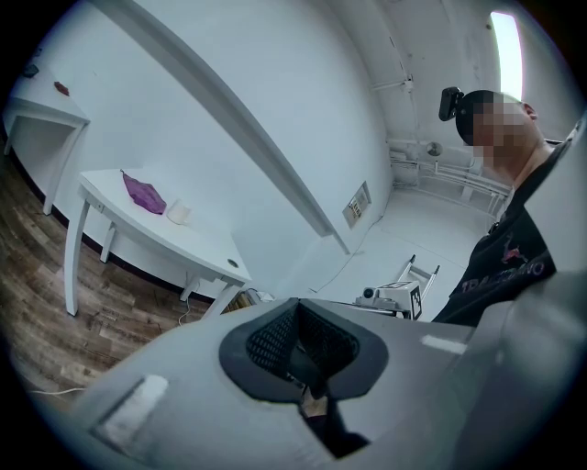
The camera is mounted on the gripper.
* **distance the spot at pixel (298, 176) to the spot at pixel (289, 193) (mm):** 200
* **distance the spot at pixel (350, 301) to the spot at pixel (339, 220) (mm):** 1106
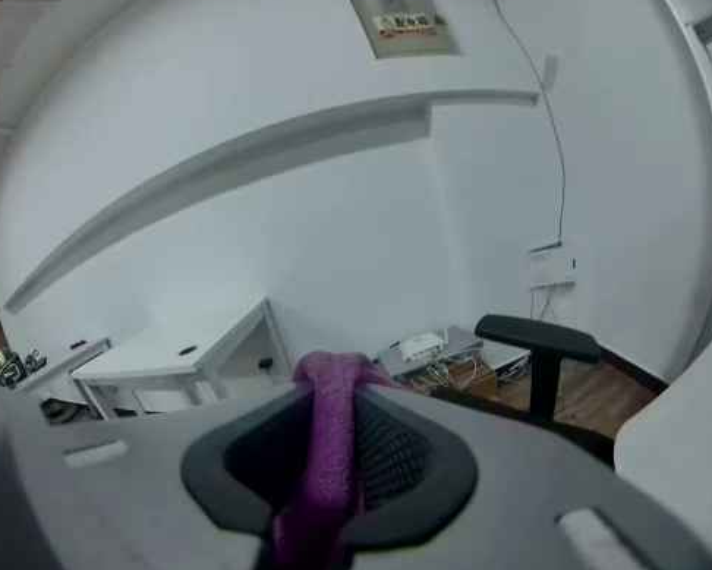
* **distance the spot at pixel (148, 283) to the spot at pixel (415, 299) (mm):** 1436
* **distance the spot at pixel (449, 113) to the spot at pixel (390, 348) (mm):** 1113
